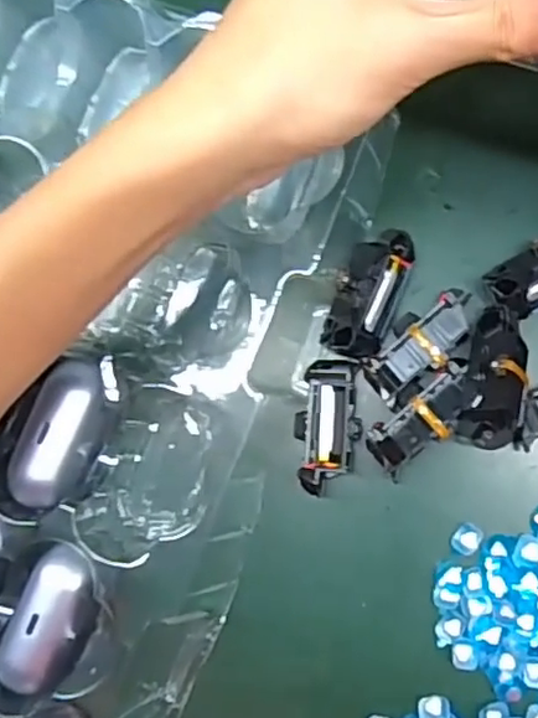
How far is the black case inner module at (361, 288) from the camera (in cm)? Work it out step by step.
Edge pixels: (392, 231), (342, 358)
Actual size ≈ 5.6 cm
Size in pixels = √((392 − 342)² + (358 − 231)²) = 136 px
Focal length ≈ 740 px
Distance from the camera = focal length × actual size / size in pixels = 740 × 5.6 / 136 = 30.5 cm
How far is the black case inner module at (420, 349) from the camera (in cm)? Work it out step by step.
Edge pixels: (374, 391), (474, 299)
Actual size ≈ 5.6 cm
Size in pixels = √((474 − 374)² + (391 − 299)²) = 136 px
Distance from the camera = focal length × actual size / size in pixels = 740 × 5.6 / 136 = 30.5 cm
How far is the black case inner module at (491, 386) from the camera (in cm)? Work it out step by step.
Edge pixels: (508, 310), (482, 449)
Actual size ≈ 5.6 cm
Size in pixels = √((508 − 482)² + (449 − 310)²) = 141 px
Distance from the camera = focal length × actual size / size in pixels = 740 × 5.6 / 141 = 29.4 cm
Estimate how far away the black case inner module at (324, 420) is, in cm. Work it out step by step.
Edge pixels: (321, 359), (321, 494)
Actual size ≈ 5.5 cm
Size in pixels = 494 − 359 = 135 px
Distance from the camera = focal length × actual size / size in pixels = 740 × 5.5 / 135 = 30.1 cm
